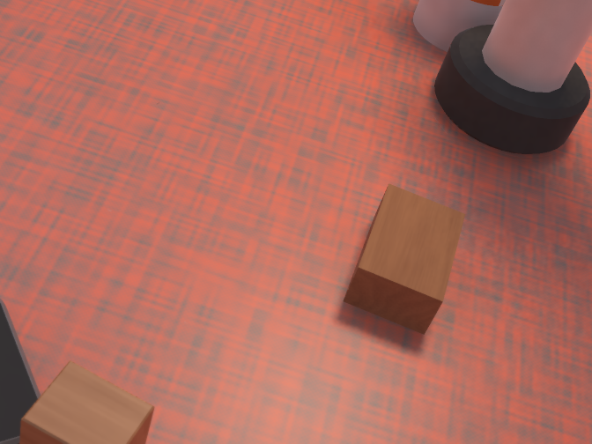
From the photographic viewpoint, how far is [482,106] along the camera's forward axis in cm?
52.7

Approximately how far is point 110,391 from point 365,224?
0.191 meters

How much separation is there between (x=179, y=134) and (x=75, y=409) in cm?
20.5

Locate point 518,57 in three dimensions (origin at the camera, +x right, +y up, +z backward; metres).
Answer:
(0.125, 0.092, -0.520)

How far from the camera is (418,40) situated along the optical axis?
0.607 metres

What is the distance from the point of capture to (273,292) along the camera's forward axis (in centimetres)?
42.5

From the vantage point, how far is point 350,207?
0.478 metres

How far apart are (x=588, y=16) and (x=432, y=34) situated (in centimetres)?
12.6

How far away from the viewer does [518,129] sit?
52.8cm

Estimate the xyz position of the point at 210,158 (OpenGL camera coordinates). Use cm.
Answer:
(-4.4, 3.3, -47.8)

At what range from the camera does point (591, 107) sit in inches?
23.67

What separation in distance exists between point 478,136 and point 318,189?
0.116 metres

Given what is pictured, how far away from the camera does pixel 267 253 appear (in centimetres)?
44.1

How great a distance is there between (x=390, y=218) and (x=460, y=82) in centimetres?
13.1

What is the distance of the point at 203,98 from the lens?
1.676ft

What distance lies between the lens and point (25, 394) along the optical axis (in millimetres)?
349

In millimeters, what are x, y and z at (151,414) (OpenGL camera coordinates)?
(-51, -68, -322)
